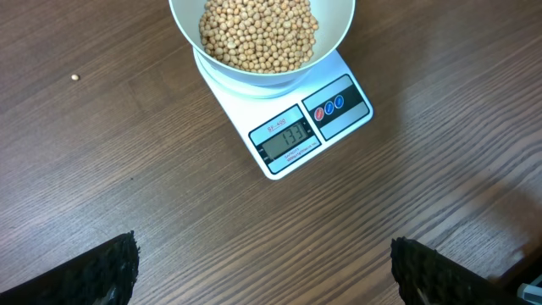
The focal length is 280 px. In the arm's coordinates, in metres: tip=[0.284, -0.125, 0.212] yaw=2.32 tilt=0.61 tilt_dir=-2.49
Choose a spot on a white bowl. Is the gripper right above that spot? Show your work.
White bowl: at (332, 12)
Spot straight below the gripper: (257, 211)
Offset right in the picture ≈ 0.072 m
Offset up in the picture ≈ 0.204 m
Picture right, in the arm's axes = (cos(yaw), sin(yaw)) = (cos(2.32), sin(2.32)) = (-0.681, 0.732)
Picture up, in the arm's axes = (-sin(yaw), cos(yaw)) = (-0.732, -0.681)
Move = offset right × picture right + offset up × picture up = 0.072 × (-0.681, 0.732) + 0.204 × (-0.732, -0.681) = (-0.198, -0.086) m
New position = tip + move = (0.284, -0.125) + (-0.198, -0.086) = (0.086, -0.211) m
Length of the move = √((-0.198)² + (-0.086)²) = 0.216 m
Lined up (within 0.02 m)? 0.216 ≥ 0.02, so no
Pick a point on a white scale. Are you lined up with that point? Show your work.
White scale: at (292, 118)
Spot straight below the gripper: (257, 211)
Offset right in the picture ≈ 0.038 m
Offset up in the picture ≈ 0.105 m
Picture right, in the arm's axes = (cos(yaw), sin(yaw)) = (cos(2.32), sin(2.32)) = (-0.681, 0.732)
Picture up, in the arm's axes = (-sin(yaw), cos(yaw)) = (-0.732, -0.681)
Move = offset right × picture right + offset up × picture up = 0.038 × (-0.681, 0.732) + 0.105 × (-0.732, -0.681) = (-0.103, -0.044) m
New position = tip + move = (0.284, -0.125) + (-0.103, -0.044) = (0.181, -0.169) m
Length of the move = √((-0.103)² + (-0.044)²) = 0.112 m
Lined up (within 0.02 m)? 0.112 ≥ 0.02, so no
